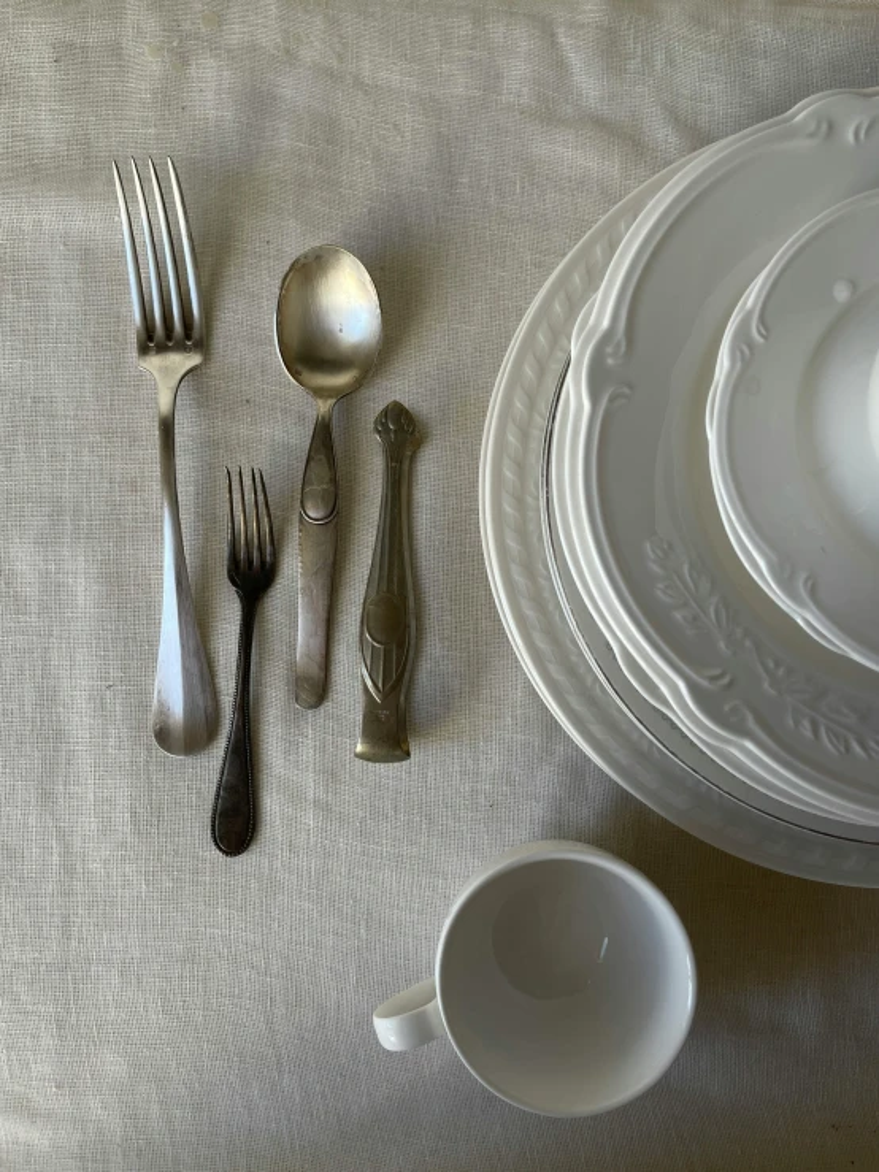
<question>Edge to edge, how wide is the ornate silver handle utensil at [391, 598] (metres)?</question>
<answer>It's about 0.016 m across.</answer>
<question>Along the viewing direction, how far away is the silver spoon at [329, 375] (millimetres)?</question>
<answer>Roughly 399 mm.</answer>
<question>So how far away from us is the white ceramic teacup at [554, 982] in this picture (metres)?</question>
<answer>About 0.394 m from the camera.</answer>
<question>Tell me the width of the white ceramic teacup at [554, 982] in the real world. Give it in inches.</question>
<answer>Probably around 3.5 in.</answer>
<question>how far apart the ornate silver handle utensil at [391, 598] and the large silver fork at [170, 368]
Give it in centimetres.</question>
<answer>10.9 cm</answer>
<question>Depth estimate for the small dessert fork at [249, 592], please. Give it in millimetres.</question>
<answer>It's about 396 mm away.</answer>
